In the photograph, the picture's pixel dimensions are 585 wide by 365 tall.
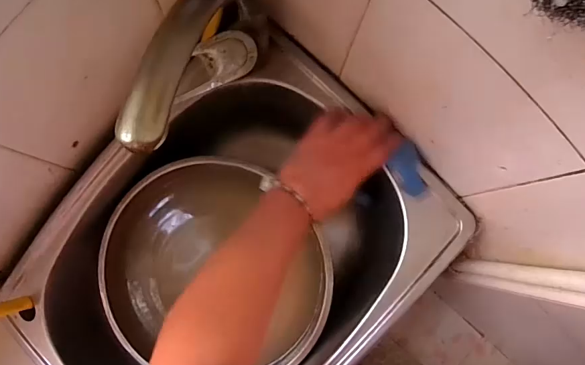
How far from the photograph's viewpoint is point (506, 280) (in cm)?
44.5

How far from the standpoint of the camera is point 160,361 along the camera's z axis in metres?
0.256

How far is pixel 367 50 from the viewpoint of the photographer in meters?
0.364

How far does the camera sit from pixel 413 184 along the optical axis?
17.38 inches

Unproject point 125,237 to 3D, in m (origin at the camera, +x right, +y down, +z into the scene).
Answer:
(-0.222, 0.071, 0.510)

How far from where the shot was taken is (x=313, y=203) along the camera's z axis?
0.411 metres

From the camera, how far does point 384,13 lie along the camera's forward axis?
294 mm

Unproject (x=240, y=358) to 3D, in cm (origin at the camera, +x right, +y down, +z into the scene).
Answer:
(-4.2, 13.2, 28.8)

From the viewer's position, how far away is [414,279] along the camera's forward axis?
0.443 m

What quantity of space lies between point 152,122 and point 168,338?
0.519 feet

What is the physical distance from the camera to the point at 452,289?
1092mm

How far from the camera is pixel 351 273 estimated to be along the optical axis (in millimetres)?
550

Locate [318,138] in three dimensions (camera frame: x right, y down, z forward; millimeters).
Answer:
(26, -44, 411)

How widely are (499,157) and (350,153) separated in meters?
0.146
